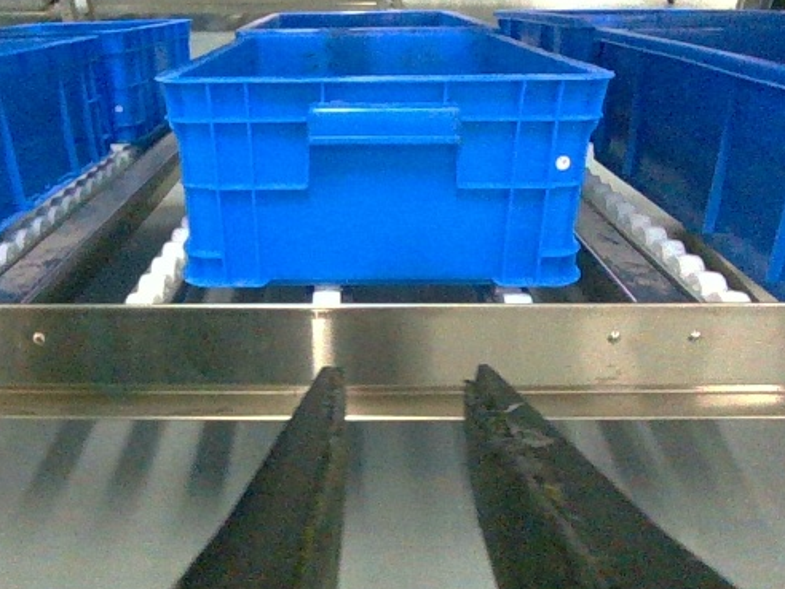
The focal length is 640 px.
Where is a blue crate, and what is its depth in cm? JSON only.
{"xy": [382, 157], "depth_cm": 46.3}
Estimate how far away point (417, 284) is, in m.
0.515
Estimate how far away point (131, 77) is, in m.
0.941
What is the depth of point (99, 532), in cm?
70.8
